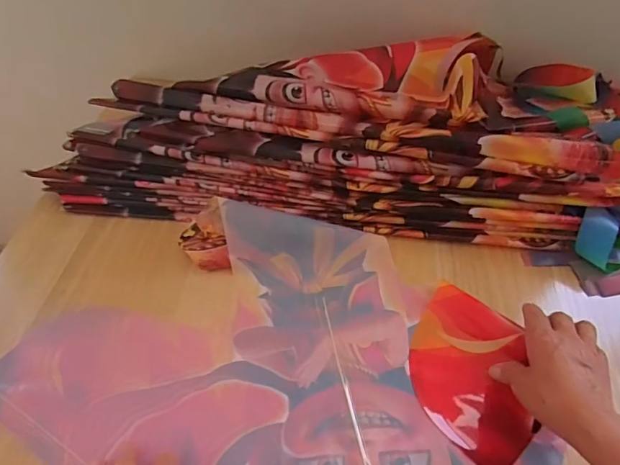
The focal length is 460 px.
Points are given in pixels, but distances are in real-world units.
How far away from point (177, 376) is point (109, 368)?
7.3 cm

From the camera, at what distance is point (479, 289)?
1.789 ft

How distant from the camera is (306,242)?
56.5cm

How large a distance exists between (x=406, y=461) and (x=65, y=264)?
1.489 ft

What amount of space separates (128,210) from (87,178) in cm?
6.6

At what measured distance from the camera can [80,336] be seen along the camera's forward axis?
50.6cm

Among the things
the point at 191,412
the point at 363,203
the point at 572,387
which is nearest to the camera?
the point at 572,387

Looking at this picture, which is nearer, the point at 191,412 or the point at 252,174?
the point at 191,412

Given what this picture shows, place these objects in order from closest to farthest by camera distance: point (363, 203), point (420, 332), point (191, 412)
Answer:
1. point (191, 412)
2. point (420, 332)
3. point (363, 203)

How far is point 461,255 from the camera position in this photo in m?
0.577

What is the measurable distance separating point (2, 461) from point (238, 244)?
306mm

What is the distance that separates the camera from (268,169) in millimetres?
599

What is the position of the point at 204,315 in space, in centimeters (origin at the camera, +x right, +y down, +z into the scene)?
(-11.9, 9.4, 52.1)

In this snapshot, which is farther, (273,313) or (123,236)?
(123,236)

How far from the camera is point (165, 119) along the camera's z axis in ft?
2.138

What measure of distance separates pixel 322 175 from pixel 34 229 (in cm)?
37.7

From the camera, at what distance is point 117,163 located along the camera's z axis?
62.3cm

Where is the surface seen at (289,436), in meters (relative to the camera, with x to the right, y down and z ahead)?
(-0.019, 0.195, 0.437)

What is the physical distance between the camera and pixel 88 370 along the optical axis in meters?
0.482

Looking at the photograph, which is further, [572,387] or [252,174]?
[252,174]

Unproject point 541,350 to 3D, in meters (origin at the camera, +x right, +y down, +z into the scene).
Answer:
(0.207, 0.105, 0.401)

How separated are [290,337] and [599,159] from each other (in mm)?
409

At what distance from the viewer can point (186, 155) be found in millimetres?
611
